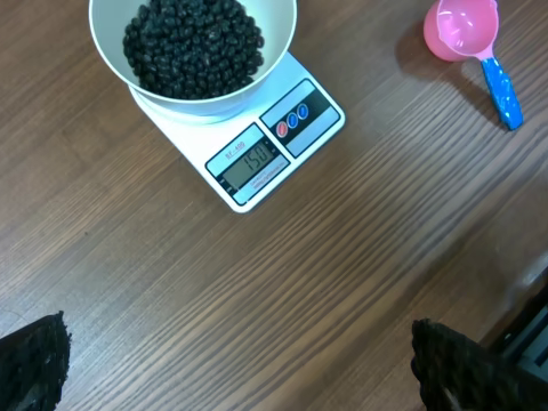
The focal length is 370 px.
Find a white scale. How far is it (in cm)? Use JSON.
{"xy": [246, 150], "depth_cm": 36.3}
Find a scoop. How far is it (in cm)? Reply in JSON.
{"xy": [461, 21], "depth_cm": 38.5}
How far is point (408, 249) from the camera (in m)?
0.376
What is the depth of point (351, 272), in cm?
37.0
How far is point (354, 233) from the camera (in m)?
0.376
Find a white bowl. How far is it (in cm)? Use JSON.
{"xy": [279, 22], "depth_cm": 32.9}
